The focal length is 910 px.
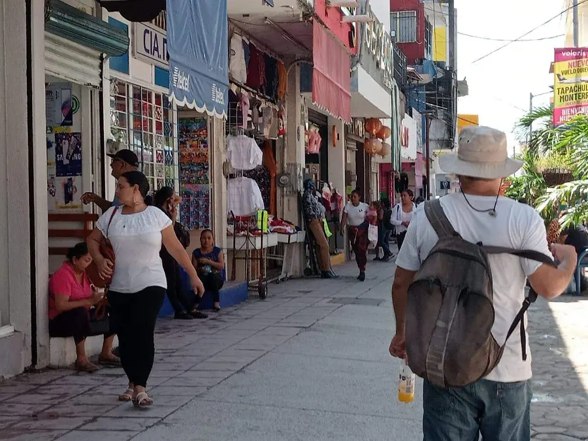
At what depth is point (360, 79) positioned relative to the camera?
17.6 meters

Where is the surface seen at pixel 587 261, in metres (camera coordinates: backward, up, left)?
(-13.73, -0.62, -4.42)

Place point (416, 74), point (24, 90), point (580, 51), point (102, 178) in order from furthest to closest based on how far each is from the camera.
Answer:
point (416, 74)
point (580, 51)
point (102, 178)
point (24, 90)

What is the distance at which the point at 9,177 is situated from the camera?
7.12 m

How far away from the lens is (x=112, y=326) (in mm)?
7677

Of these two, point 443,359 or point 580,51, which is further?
point 580,51

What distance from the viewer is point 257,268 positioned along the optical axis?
13891 millimetres

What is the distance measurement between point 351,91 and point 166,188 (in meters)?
8.24

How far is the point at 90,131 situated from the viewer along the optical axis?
8.73 meters

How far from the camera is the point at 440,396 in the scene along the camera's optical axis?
10.8 feet

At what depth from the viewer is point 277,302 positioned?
12537 mm

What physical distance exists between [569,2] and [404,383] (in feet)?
192

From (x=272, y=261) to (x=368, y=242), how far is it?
205 centimetres

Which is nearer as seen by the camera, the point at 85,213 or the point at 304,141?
the point at 85,213

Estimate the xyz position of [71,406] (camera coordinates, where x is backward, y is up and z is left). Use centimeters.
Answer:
(-603, -125, 149)

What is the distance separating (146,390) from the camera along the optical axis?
258 inches

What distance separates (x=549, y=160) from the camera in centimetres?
1671

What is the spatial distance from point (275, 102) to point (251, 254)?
3.21m

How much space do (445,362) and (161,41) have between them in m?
8.60

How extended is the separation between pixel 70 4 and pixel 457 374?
642cm

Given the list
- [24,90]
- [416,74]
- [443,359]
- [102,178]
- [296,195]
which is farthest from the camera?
[416,74]

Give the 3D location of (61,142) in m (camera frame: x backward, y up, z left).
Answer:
(-8.81, 0.77, 2.28)

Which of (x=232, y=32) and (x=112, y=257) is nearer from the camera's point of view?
(x=112, y=257)
